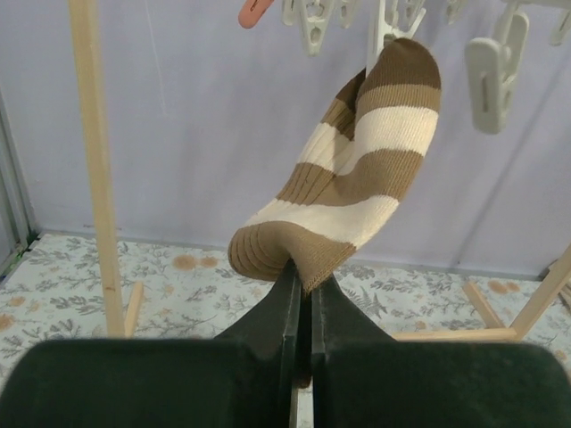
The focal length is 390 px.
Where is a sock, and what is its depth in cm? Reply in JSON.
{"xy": [325, 240], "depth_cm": 12.3}
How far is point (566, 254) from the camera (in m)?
0.540
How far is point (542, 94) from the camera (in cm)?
61.3
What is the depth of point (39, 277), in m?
0.569
